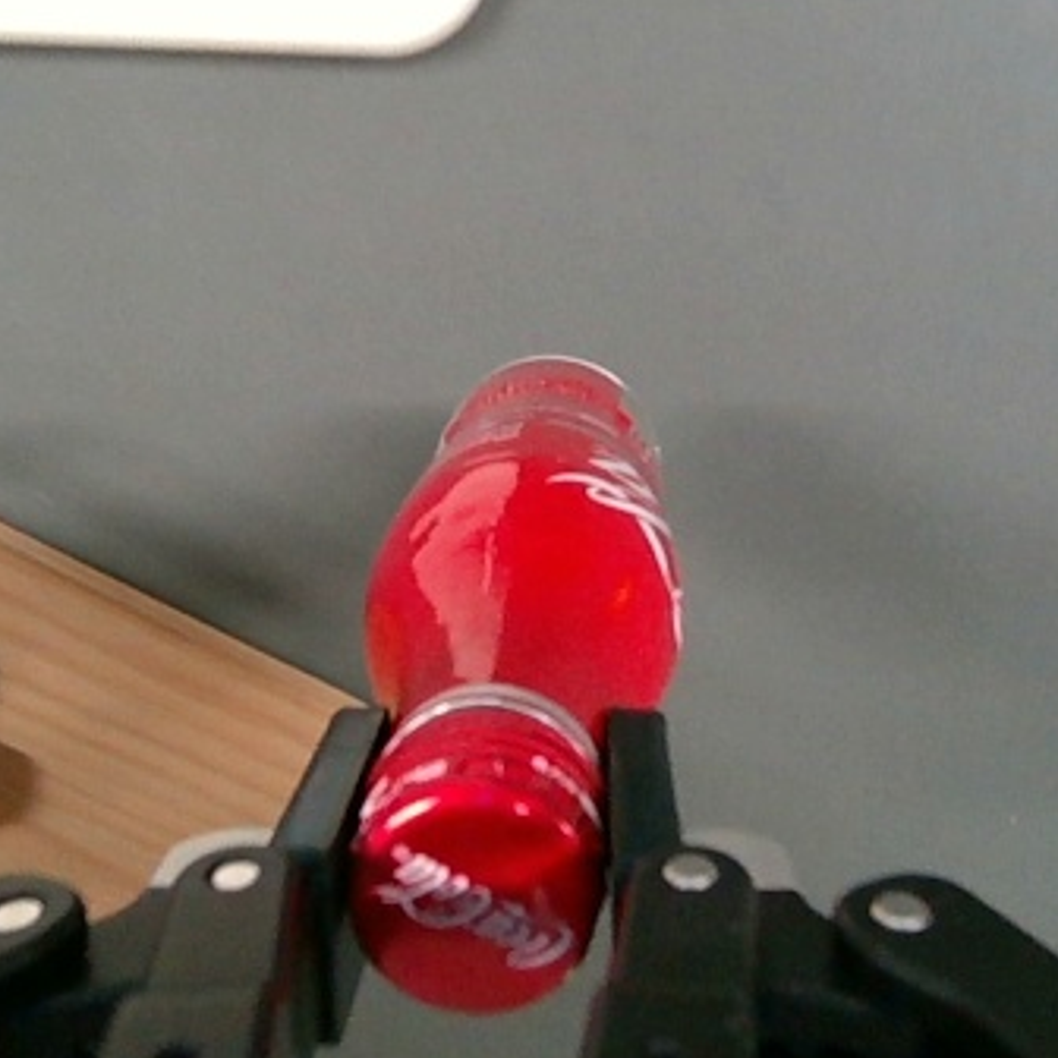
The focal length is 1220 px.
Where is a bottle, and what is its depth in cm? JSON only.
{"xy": [524, 590], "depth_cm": 17.8}
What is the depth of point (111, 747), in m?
0.339
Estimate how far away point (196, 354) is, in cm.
41.4
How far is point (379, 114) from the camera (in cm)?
39.8
